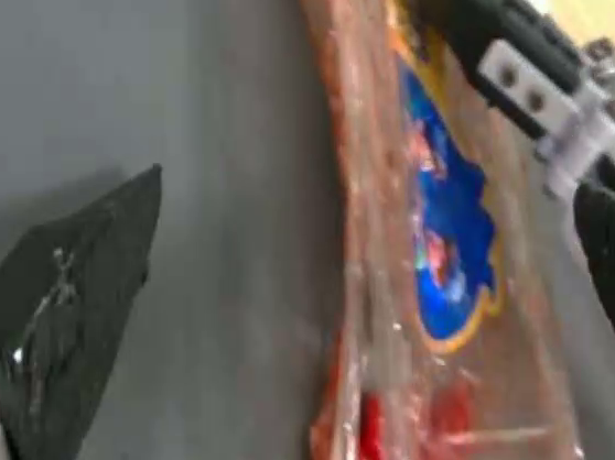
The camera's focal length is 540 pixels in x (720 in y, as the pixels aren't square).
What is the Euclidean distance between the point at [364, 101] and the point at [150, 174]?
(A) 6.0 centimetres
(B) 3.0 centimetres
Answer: A
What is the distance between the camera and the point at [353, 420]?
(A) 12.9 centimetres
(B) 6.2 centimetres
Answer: A
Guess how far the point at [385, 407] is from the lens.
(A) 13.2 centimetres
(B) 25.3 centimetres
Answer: A
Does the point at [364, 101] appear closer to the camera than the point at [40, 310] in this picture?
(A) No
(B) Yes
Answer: A
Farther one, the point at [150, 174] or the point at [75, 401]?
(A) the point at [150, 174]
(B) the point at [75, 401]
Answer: A
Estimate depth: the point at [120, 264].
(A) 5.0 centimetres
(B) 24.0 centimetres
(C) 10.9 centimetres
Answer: C
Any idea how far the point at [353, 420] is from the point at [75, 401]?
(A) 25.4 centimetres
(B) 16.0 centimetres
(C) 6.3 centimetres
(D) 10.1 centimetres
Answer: C
